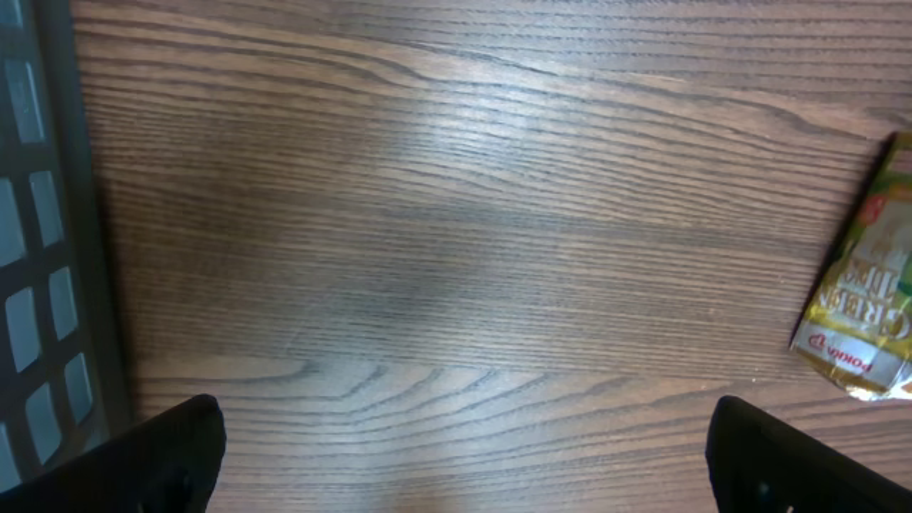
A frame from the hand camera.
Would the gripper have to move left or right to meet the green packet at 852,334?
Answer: right
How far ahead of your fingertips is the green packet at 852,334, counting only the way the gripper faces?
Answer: approximately 13.7 centimetres
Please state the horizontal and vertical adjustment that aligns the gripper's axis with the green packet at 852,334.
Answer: 21.7 centimetres right, then 7.6 centimetres down
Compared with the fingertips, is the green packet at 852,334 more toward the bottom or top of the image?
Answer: top
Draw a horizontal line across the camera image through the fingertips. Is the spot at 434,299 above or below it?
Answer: above
